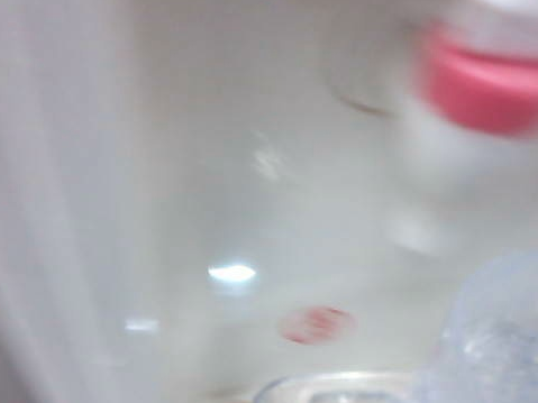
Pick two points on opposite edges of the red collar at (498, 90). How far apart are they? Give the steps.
True size ≈ 1.2 cm
Edge pixels: (486, 133), (508, 56)
Apparent size = √((508 - 486)² + (133 - 56)²) = 80 px
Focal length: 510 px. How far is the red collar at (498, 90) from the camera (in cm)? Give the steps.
Depth = focal length × true size / apparent size = 510 × 1.2 / 80 = 7.7 cm
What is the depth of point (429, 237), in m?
0.184
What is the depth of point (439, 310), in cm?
22.0
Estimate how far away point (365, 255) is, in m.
0.185
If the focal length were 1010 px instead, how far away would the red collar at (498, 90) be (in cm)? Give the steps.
Depth = focal length × true size / apparent size = 1010 × 1.2 / 80 = 15.2 cm
